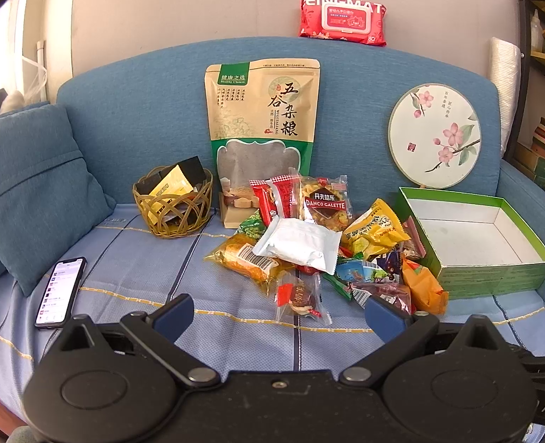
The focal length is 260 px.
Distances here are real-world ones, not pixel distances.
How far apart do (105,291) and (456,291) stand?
48.8 cm

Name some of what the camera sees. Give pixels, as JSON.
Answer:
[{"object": "blown-out window", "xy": [4, 46]}]

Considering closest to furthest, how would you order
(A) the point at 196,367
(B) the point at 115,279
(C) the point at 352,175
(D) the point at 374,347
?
1. (A) the point at 196,367
2. (D) the point at 374,347
3. (B) the point at 115,279
4. (C) the point at 352,175

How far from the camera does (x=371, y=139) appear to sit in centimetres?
43.0

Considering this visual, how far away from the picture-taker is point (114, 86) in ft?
1.40

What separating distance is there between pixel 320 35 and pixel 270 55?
10.5 cm

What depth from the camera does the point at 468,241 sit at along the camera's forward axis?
1.317 feet

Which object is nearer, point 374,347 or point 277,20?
point 374,347

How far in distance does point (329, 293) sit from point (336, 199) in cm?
14.8

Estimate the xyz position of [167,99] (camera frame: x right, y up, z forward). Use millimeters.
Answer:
(-200, 233, 436)

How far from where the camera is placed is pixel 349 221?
40.4cm

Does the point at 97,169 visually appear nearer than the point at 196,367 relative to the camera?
No

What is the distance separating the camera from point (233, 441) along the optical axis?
0.04 metres

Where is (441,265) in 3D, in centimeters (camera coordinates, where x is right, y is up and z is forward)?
(20.6, -5.2, 27.1)

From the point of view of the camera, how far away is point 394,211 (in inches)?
18.03

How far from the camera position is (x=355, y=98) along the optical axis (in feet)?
1.36

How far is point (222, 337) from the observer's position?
26.0 cm

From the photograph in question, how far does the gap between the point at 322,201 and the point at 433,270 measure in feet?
0.61
